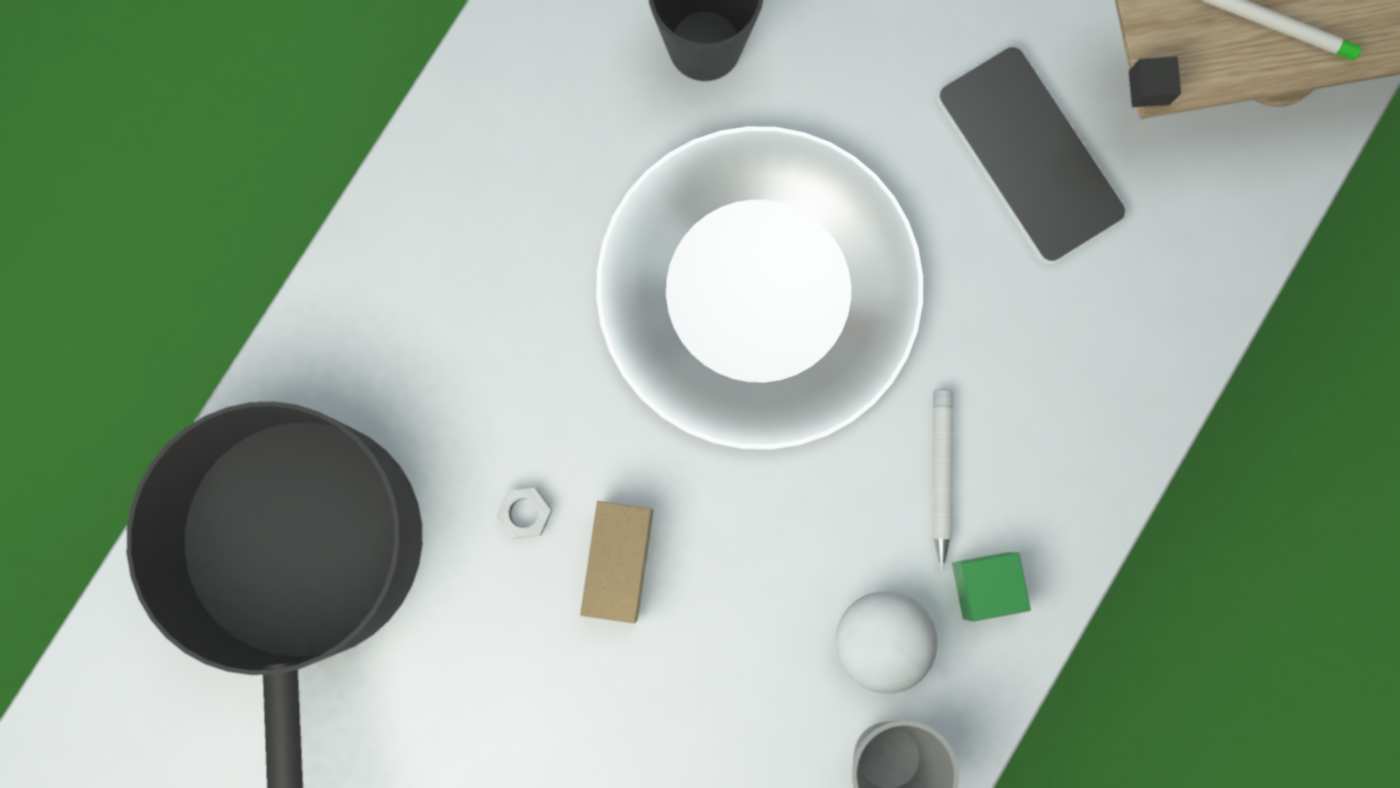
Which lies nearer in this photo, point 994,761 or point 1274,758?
point 994,761

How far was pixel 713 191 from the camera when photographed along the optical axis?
104.4 cm

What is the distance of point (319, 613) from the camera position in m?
1.017

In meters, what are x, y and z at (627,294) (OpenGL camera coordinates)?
(-0.050, 0.068, -1.030)

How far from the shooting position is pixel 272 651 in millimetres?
1014

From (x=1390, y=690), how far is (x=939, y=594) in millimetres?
933

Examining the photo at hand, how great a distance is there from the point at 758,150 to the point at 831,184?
56 mm

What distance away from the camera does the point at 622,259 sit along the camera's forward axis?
1030mm

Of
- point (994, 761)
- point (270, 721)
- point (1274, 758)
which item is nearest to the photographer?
point (270, 721)

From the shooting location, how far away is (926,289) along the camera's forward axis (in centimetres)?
104.5

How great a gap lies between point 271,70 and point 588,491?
962 millimetres

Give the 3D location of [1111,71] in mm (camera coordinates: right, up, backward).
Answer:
(292, 229, -1062)

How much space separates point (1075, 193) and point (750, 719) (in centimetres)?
42.7

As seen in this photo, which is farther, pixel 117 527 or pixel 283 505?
pixel 117 527

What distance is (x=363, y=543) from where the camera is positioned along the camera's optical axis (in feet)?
3.352

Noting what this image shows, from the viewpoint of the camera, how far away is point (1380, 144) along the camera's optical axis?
1760 mm

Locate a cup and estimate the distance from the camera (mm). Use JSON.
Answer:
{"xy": [903, 757], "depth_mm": 1008}

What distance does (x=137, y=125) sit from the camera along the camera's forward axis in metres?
1.758

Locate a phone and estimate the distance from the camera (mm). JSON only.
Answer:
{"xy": [1031, 155], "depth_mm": 1047}
